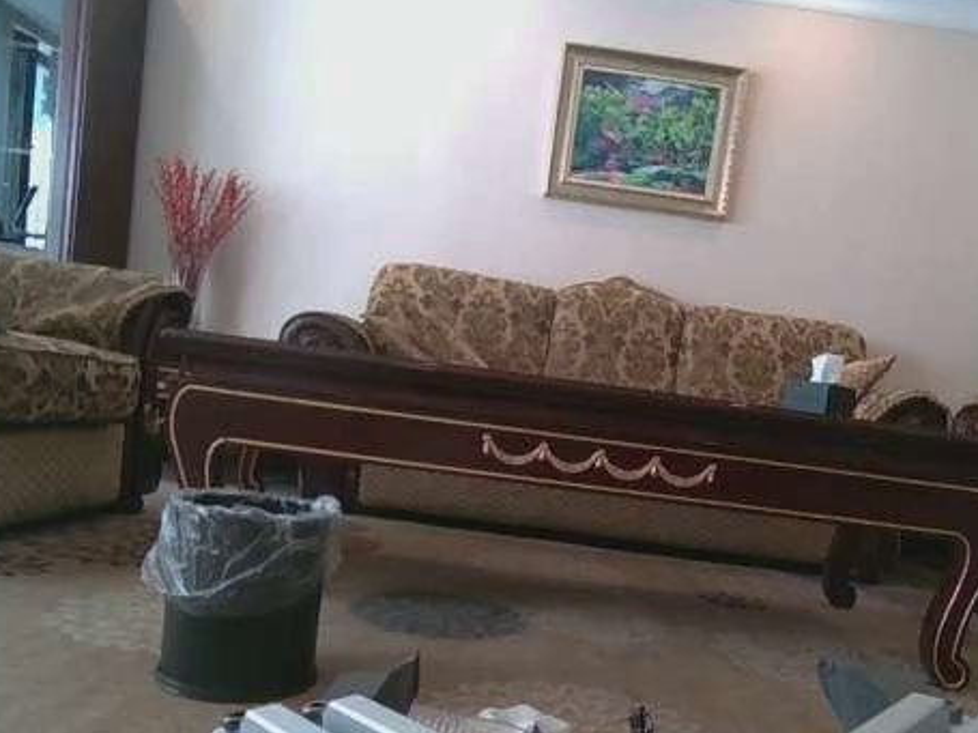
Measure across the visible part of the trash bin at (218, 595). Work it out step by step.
Physical span ≈ 20.9 cm
Edges: (158, 592), (319, 602)
Span in the image = √((319 - 158)² + (602 - 592)²) = 161 px
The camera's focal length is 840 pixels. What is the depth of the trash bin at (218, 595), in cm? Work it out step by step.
Depth = focal length · physical span / span in the image = 840 · 20.9 / 161 = 109.0 cm
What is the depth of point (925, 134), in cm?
356.6
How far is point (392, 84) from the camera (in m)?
3.533
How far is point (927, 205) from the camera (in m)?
3.588
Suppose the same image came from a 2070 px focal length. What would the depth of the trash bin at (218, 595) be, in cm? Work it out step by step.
Depth = focal length · physical span / span in the image = 2070 · 20.9 / 161 = 268.7 cm
